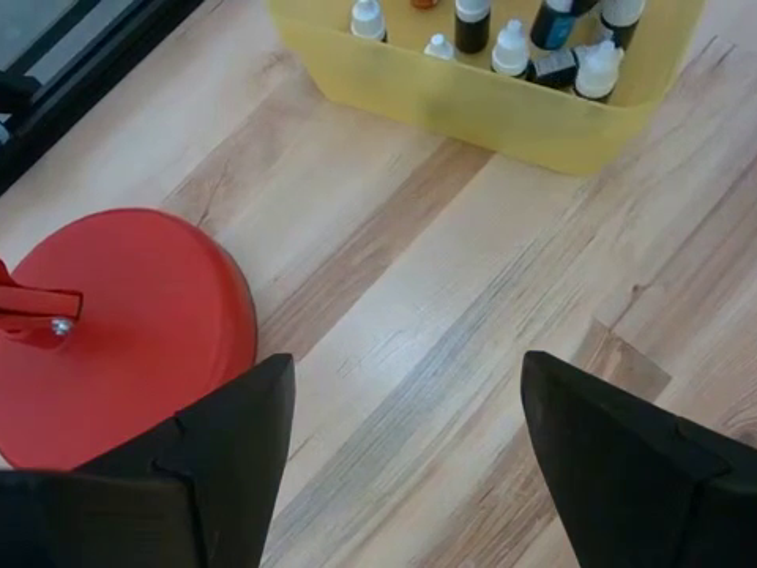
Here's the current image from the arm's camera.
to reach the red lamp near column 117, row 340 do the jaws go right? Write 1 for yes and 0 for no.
0
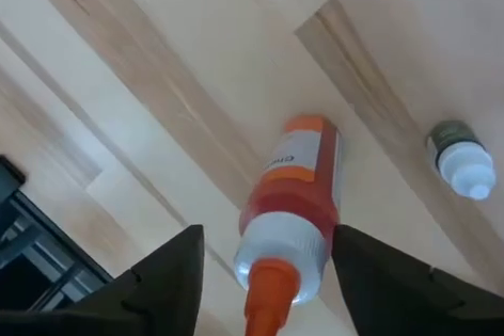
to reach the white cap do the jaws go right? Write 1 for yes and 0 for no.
1
